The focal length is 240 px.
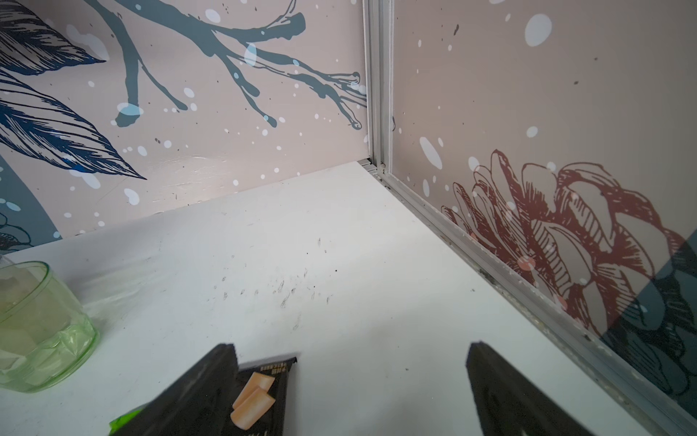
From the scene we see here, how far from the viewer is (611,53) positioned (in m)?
0.184

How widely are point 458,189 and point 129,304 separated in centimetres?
43.6

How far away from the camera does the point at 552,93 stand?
0.228 metres

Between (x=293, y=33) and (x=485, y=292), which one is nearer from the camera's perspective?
(x=485, y=292)

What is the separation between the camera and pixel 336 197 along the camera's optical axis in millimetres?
402

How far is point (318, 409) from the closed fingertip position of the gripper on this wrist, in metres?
0.114

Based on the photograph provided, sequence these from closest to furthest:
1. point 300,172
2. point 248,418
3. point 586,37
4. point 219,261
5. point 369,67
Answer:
point 248,418, point 586,37, point 219,261, point 369,67, point 300,172

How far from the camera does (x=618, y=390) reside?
209 millimetres

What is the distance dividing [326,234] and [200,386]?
25.9cm

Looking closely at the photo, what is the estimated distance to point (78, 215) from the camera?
1.315 feet

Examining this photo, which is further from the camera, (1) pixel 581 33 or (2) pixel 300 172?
(2) pixel 300 172

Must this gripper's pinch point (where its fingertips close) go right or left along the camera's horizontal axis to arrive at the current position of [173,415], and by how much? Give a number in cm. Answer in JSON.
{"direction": "left", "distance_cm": 4.6}

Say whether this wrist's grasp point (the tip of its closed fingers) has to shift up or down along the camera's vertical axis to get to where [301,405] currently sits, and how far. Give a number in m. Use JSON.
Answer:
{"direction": "down", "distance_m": 0.078}

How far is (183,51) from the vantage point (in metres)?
0.369

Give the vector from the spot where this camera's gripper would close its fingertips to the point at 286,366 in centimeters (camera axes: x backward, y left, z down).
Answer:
(-9.4, 4.8, 5.8)

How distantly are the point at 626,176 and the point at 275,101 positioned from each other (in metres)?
0.464

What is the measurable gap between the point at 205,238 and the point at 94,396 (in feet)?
0.596

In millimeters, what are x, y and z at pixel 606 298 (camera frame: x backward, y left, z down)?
(-230, -244, 73)

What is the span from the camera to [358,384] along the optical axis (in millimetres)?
186

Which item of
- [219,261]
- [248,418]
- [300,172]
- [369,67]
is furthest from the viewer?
[300,172]

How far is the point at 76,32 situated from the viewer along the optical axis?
321 millimetres

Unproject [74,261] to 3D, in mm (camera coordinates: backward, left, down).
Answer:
(-321, 361, 56)

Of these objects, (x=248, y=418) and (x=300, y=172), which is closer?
(x=248, y=418)

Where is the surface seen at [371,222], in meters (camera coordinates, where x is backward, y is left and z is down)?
(-0.345, -0.033, 0.008)

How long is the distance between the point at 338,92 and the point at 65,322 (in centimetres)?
46.4

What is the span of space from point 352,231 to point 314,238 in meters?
0.052

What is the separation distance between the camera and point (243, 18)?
0.376m
